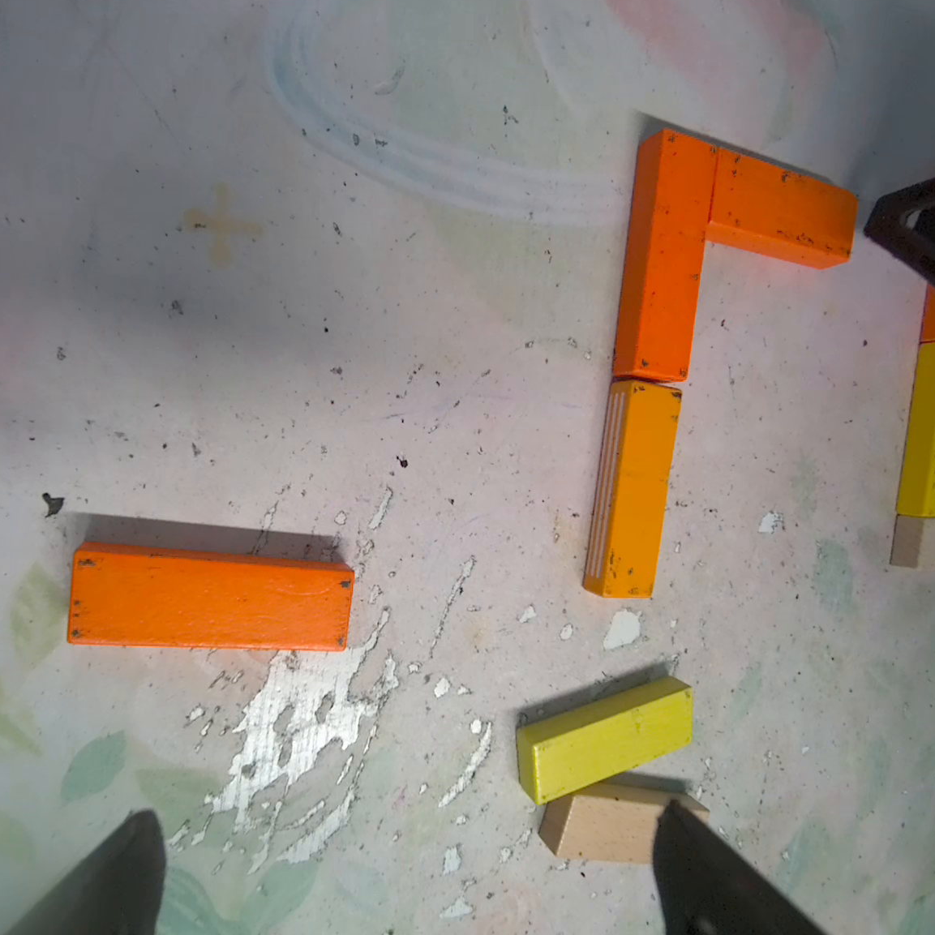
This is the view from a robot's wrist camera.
distance left right from fingers to the yellow bar @ (628, 729) (millimeters)?
right by 101 millimetres
How far the fingers are from the orange block @ (152, 598) (millimeters)?
~117 millimetres
What's the remaining forward stroke to the orange top bar @ (676, 161) (millimeters)?
~191 millimetres
